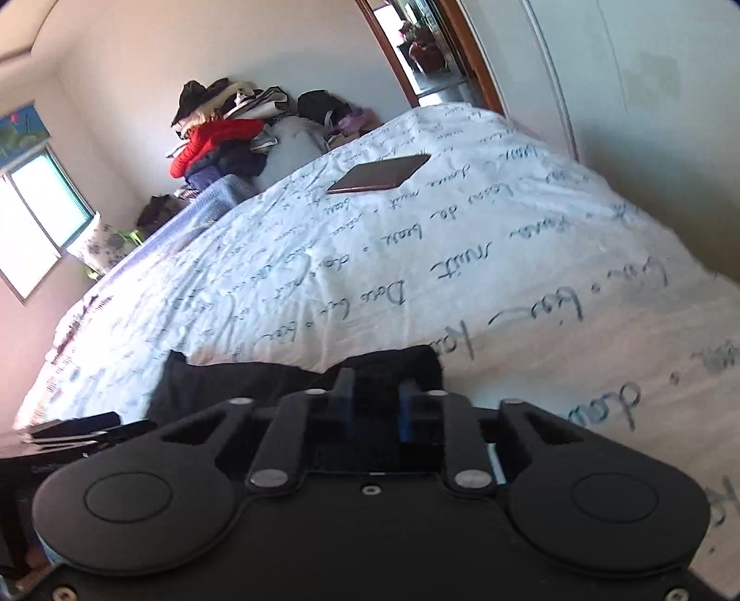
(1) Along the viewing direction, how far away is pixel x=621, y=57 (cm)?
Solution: 33.4
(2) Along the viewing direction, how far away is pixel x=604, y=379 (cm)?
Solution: 12.3
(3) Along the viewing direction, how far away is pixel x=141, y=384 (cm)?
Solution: 36.4
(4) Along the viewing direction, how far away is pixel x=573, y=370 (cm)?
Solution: 13.4
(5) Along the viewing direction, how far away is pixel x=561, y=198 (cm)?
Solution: 22.0
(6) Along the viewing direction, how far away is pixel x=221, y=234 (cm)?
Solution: 64.8
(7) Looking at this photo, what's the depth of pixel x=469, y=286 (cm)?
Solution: 20.7
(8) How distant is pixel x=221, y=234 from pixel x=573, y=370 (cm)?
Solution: 67.3
